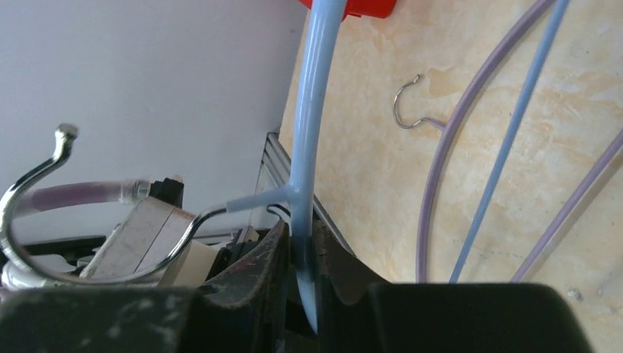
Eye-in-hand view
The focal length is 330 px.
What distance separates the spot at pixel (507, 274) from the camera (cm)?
approx. 25.7 cm

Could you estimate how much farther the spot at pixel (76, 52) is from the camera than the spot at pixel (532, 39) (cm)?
approx. 25.5 cm

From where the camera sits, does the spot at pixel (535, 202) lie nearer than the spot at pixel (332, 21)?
no

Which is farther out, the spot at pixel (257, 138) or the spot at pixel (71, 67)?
the spot at pixel (257, 138)

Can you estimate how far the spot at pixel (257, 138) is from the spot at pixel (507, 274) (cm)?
approx. 55.2 cm

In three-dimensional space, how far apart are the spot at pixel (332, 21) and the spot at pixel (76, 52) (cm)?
approx. 55.7 cm

